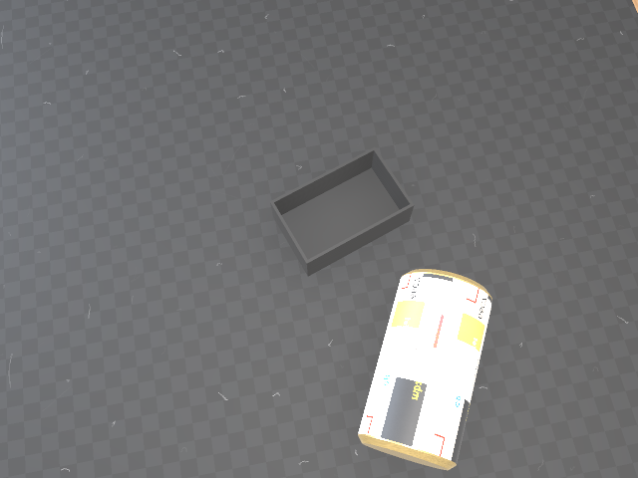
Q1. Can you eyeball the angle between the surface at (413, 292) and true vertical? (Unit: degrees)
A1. 45

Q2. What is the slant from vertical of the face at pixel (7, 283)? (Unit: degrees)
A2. 90

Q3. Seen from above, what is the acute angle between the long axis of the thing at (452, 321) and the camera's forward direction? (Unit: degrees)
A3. 19

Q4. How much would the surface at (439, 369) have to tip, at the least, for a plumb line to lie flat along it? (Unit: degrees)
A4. 82

